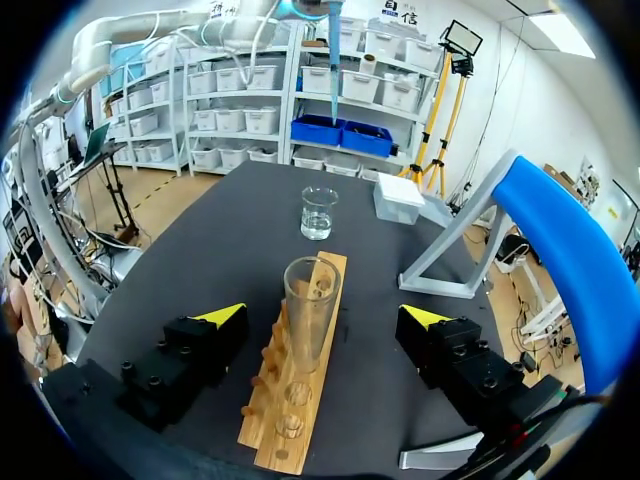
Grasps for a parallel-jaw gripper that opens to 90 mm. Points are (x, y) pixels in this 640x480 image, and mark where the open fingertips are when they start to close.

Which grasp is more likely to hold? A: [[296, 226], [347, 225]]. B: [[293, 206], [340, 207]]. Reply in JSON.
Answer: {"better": "B", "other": "slips"}

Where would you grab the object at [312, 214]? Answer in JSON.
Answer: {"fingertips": [[295, 206], [341, 212]]}

